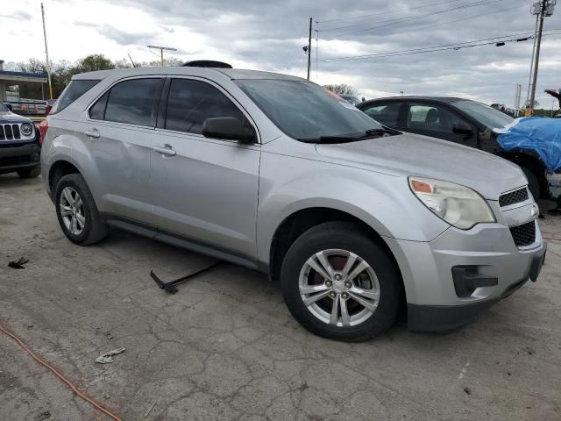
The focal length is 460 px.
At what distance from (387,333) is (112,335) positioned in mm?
1875

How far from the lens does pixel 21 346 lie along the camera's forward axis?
9.55ft

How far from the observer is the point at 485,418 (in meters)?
2.33

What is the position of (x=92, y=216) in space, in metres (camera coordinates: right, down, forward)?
(-1.88, 0.06, 4.56)

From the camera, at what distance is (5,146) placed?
786 centimetres

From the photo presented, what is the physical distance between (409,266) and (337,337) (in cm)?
72

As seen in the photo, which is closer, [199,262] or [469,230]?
[469,230]

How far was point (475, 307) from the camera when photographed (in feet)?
8.70

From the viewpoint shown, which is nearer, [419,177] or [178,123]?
[419,177]

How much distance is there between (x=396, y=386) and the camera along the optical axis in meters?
2.58

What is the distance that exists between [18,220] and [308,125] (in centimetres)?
436

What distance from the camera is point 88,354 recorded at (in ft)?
9.30

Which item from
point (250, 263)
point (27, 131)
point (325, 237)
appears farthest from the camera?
point (27, 131)

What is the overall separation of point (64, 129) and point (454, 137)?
201 inches

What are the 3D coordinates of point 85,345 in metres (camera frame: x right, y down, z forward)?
(-1.26, 0.87, 2.94)

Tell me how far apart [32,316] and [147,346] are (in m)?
1.03

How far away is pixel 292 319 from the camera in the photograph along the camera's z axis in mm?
3338

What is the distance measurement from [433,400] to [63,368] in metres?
2.12

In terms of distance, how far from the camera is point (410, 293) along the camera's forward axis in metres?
2.65

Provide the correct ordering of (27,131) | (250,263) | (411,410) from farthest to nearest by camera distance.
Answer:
(27,131) → (250,263) → (411,410)

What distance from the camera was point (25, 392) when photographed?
2.48 meters

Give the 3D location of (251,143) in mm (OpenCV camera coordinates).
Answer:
(-210, -479, 3260)

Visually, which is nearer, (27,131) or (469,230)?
(469,230)
